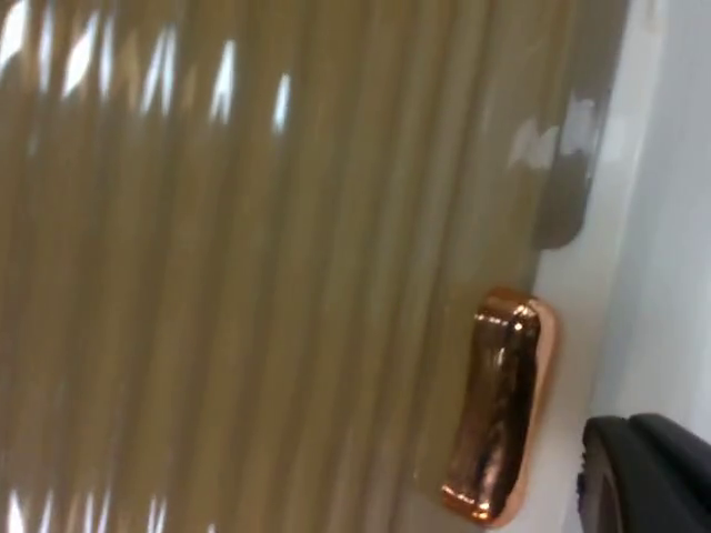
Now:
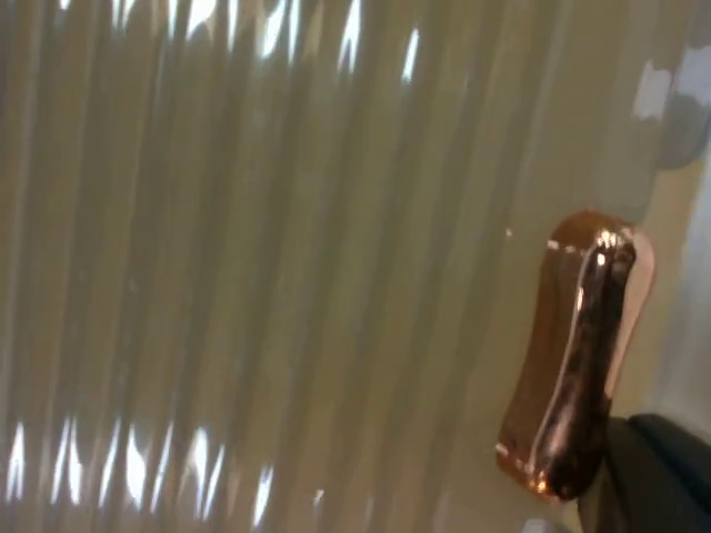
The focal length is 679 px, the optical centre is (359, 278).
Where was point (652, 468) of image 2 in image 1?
on the gripper
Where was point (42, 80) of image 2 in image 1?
out of view
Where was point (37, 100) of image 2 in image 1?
out of view
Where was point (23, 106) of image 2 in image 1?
out of view
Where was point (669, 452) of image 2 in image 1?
on the gripper
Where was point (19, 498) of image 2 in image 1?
out of view
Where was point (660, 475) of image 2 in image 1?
on the gripper
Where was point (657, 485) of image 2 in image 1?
on the gripper
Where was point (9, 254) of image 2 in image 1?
out of view
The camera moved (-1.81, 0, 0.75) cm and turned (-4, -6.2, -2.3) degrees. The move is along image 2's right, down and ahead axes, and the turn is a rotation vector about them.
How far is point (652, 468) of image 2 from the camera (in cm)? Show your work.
In image 1: it moves with the camera, so can't triangulate
Depth by eye ≈ 9.5 cm
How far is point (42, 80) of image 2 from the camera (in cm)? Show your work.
In image 1: out of view, so can't triangulate
Depth by eye ≈ 28.1 cm
